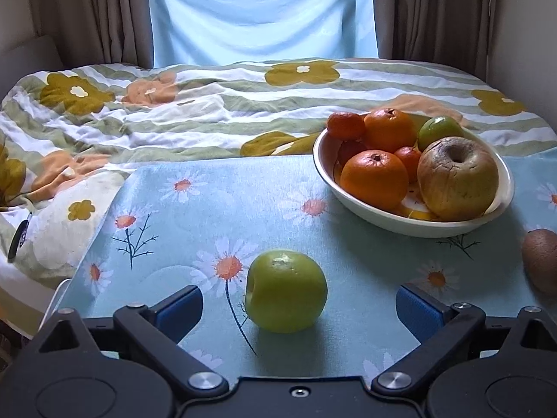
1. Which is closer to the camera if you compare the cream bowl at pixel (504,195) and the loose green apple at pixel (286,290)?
The loose green apple
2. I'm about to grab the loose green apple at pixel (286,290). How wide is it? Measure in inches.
About 1.9 inches
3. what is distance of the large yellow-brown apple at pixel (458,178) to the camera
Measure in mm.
About 223 millimetres
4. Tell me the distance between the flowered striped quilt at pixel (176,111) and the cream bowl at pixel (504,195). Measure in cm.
About 92.7 centimetres
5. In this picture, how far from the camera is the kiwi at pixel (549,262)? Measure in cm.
About 19.1 centimetres
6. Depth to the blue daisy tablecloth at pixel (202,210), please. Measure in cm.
About 29.7 centimetres
